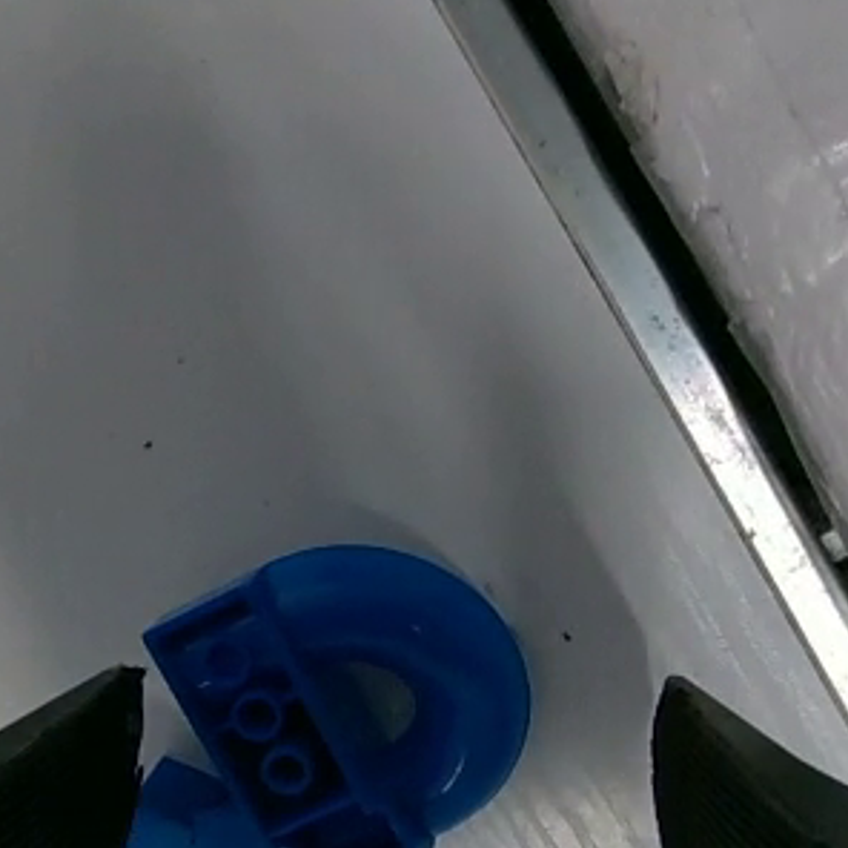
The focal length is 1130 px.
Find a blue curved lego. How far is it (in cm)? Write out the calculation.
Position in the image: (336, 757)
Edge pixels: (194, 732), (516, 758)
Span in pixels = sqrt((516 - 194)^2 + (758 - 732)^2) = 323 px
Physical span ≈ 4.4 cm
Distance from the camera = focal length * physical span / span in pixels = 1130 * 4.4 / 323 = 15.4 cm
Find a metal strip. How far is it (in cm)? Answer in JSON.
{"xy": [671, 385], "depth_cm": 14.7}
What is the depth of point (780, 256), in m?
0.138
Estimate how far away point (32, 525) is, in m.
0.157
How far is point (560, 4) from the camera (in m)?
0.134
